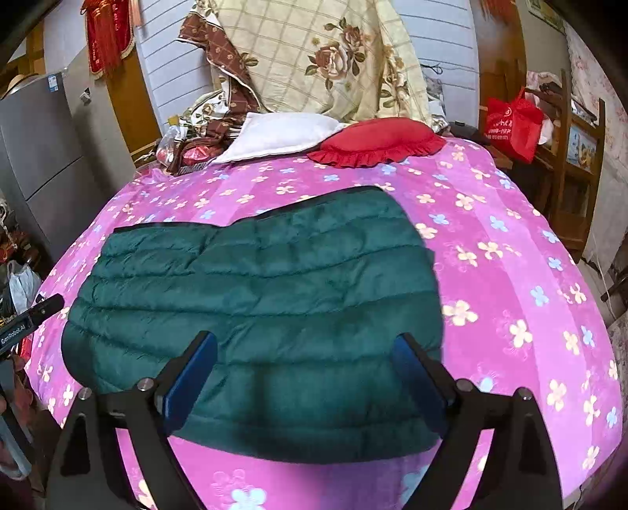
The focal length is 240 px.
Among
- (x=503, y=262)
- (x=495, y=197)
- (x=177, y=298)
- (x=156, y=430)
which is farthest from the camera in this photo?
(x=495, y=197)

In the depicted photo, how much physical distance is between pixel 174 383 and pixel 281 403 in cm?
9.3

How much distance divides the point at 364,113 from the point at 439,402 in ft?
3.527

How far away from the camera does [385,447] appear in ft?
0.410

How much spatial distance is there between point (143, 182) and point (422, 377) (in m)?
1.177

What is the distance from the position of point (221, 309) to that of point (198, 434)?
10.7cm

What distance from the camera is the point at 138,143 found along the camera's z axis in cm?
112.1

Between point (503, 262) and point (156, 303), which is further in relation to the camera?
point (503, 262)

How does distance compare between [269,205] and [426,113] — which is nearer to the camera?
[269,205]

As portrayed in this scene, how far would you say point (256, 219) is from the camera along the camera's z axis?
274 mm

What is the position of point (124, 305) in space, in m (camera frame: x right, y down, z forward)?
(-0.189, 0.039, 0.201)

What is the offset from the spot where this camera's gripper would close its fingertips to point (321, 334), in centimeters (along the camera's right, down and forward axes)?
(1.2, 1.0, 3.5)

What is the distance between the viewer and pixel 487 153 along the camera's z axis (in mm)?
527

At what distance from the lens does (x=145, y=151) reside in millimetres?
1159

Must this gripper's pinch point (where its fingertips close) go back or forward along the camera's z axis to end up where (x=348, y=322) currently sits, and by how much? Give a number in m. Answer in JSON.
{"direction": "forward", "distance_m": 0.039}

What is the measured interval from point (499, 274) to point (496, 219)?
153 millimetres

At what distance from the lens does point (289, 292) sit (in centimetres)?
19.7

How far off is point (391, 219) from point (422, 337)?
0.122 meters

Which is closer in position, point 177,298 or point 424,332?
point 424,332

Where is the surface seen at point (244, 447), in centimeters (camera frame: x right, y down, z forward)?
(-4.3, 13.1, 13.6)

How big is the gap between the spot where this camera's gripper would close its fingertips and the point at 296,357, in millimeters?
38

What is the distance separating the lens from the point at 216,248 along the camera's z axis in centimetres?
24.0

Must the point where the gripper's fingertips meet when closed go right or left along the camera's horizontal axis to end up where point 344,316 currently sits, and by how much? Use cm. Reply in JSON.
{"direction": "right", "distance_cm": 2.9}

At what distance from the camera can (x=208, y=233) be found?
27.4cm

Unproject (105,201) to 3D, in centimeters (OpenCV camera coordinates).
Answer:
(-156.7, -53.2, 136.9)

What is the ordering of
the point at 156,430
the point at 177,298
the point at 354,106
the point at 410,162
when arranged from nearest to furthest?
the point at 156,430, the point at 177,298, the point at 410,162, the point at 354,106

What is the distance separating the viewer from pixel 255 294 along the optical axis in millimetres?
196
